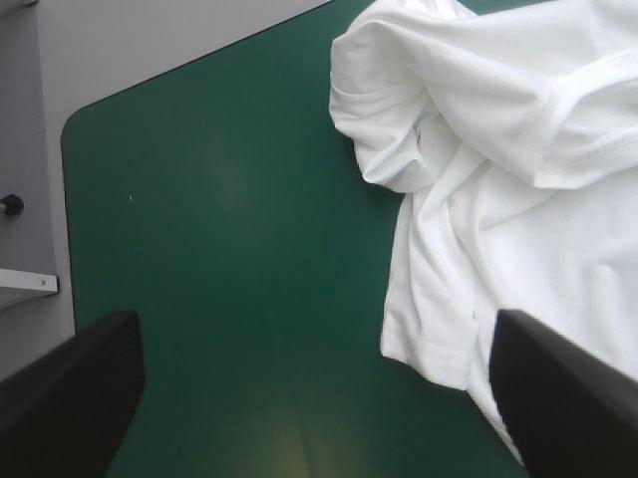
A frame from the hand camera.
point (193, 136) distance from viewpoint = 19.2 in
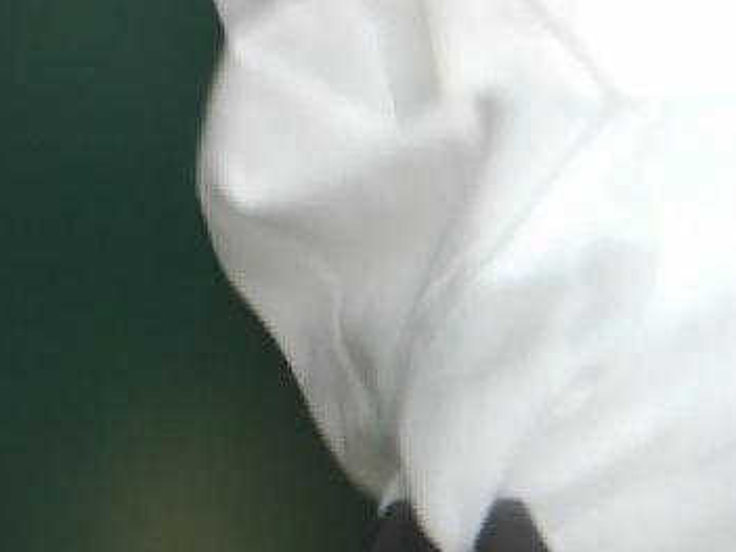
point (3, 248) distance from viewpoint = 11.3 in
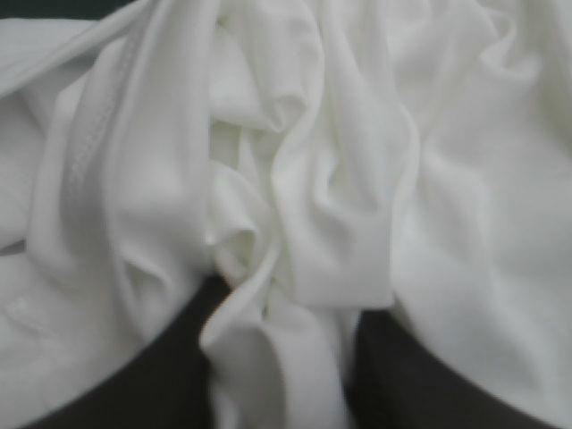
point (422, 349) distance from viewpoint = 3.2 in
